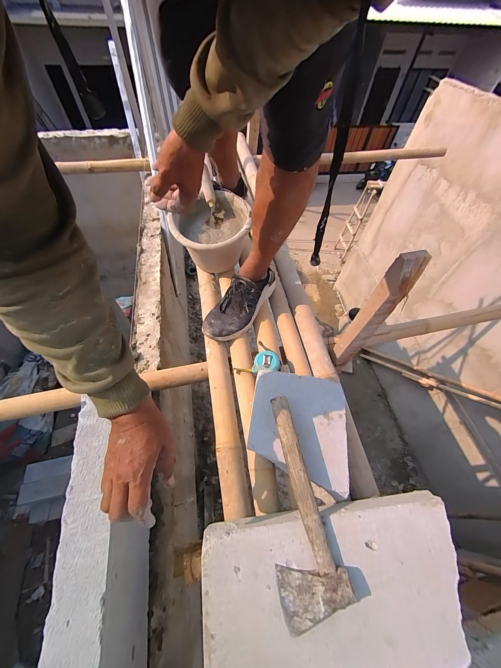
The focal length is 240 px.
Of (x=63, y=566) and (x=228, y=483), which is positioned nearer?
(x=63, y=566)

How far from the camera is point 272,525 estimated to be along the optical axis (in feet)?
1.352

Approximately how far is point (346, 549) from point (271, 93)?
26.77 inches

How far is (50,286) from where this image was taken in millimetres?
263

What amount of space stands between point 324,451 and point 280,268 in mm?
583

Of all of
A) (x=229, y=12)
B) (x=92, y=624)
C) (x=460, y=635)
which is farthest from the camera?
(x=460, y=635)

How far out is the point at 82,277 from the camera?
0.298 m

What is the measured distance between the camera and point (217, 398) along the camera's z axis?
1.988 ft

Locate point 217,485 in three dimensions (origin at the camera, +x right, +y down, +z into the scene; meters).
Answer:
(-0.151, 0.688, 1.104)

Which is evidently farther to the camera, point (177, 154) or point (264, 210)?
point (264, 210)

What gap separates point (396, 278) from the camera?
45.7 centimetres

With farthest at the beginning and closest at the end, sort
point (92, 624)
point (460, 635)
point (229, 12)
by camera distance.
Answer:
point (460, 635), point (92, 624), point (229, 12)

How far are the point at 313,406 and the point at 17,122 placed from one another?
1.839 ft

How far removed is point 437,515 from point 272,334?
19.66 inches

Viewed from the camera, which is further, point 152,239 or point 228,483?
point 152,239

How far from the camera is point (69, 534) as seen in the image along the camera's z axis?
1.208 feet

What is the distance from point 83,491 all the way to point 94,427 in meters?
0.098

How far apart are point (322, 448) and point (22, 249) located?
21.39 inches

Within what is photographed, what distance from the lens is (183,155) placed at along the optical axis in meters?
0.354

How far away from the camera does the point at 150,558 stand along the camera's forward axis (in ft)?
1.691

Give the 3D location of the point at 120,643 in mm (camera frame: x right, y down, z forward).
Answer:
(-191, 454, 357)

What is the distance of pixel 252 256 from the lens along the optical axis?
0.627 m

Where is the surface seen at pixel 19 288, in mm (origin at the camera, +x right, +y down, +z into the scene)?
(-229, -45, 241)
